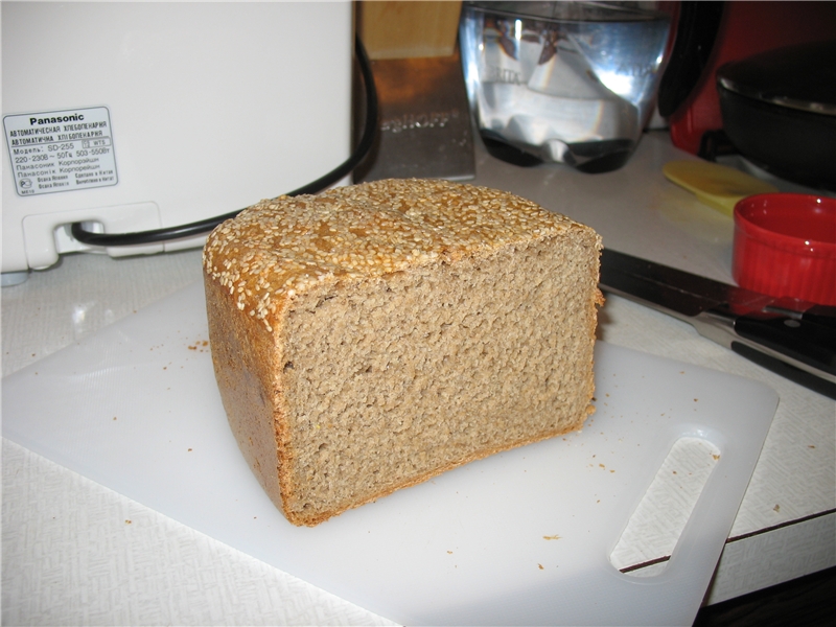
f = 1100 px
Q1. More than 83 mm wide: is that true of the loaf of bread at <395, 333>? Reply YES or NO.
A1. YES.

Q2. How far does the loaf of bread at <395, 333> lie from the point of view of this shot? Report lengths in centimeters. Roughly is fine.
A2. Approx. 44 cm.

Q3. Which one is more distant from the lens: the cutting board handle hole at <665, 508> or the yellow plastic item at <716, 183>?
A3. The yellow plastic item.

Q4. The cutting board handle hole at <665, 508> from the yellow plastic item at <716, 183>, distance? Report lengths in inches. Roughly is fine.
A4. Approx. 14 in.

